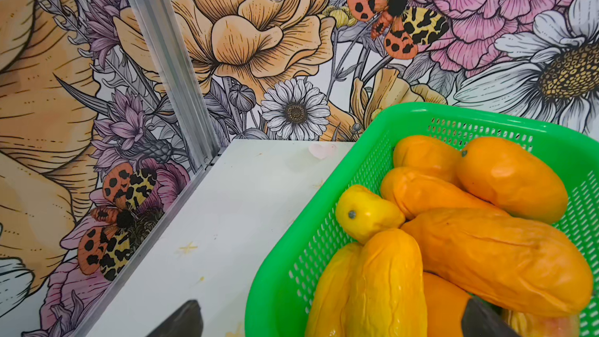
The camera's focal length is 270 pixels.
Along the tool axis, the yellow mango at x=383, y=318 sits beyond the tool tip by 5 cm.
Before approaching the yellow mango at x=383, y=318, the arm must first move 3 cm right and 8 cm down.
